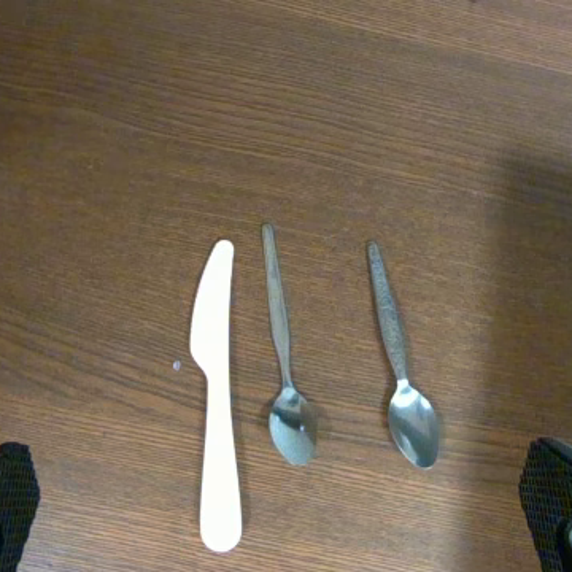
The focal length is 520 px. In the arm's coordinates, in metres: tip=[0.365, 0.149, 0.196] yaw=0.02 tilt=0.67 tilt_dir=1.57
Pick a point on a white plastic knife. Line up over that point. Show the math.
White plastic knife: pixel (208, 331)
Going straight down, the gripper lands at: (272, 421)
Gap right in the picture ≈ -0.039 m
Gap up in the picture ≈ 0.051 m
Picture right, in the arm's axes = (cos(yaw), sin(yaw)) = (cos(0.02), sin(0.02)) = (1.000, 0.020)
Picture up, in the arm's axes = (-sin(yaw), cos(yaw)) = (-0.020, 1.000)
Move = gap right × picture right + gap up × picture up = -0.039 × (1.000, 0.020) + 0.051 × (-0.020, 1.000) = (-0.040, 0.050) m
Goal = tip + move = (0.365, 0.149) + (-0.040, 0.050) = (0.325, 0.199) m
Distance to move = √((-0.040)² + 0.050²) = 0.064 m
Lined up before the move (within 0.02 m)? 0.064 ≥ 0.02, so no
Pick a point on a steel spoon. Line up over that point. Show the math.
Steel spoon: pixel (413, 420)
Going straight down, the gripper lands at: (272, 421)
Gap right in the picture ≈ 0.081 m
Gap up in the picture ≈ 0.001 m
Picture right, in the arm's axes = (cos(yaw), sin(yaw)) = (cos(0.02), sin(0.02)) = (1.000, 0.020)
Picture up, in the arm's axes = (-sin(yaw), cos(yaw)) = (-0.020, 1.000)
Move = gap right × picture right + gap up × picture up = 0.081 × (1.000, 0.020) + 0.001 × (-0.020, 1.000) = (0.081, 0.003) m
Goal = tip + move = (0.365, 0.149) + (0.081, 0.003) = (0.446, 0.152) m
Distance to move = √(0.081² + 0.003²) = 0.081 m
Lined up before the move (within 0.02 m)? 0.081 ≥ 0.02, so no
